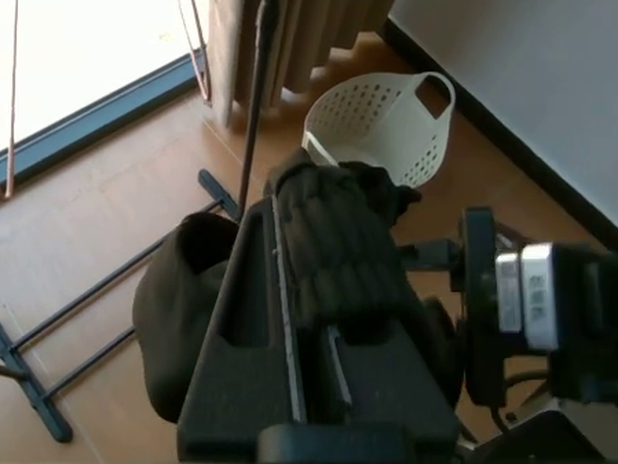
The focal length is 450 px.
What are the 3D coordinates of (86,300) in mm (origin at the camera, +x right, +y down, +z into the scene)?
(-634, 196, 1218)

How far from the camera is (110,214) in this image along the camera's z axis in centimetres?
133.2

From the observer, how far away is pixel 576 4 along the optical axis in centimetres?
118.2

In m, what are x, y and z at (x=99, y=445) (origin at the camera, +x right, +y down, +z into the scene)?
(-0.531, 0.544, 1.089)

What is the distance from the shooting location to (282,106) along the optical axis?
158.8 cm

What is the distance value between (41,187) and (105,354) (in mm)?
560

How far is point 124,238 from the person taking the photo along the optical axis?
131.7 centimetres

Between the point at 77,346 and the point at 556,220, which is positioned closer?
the point at 77,346

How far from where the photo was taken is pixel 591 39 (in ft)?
4.00

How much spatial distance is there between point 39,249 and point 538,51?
5.002ft

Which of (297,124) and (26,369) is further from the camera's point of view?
(297,124)

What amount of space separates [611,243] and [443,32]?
901mm

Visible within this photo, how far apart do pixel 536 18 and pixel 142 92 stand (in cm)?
118.5

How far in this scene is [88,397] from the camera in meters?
1.12

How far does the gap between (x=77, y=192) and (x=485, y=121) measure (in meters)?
1.35

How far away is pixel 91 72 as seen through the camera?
134.1cm

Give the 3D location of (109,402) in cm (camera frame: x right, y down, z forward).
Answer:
(-52.5, 45.0, 113.3)

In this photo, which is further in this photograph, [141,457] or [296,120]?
[296,120]

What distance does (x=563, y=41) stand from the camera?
1.26 m

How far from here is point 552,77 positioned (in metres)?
1.35

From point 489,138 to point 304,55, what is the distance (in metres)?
0.74
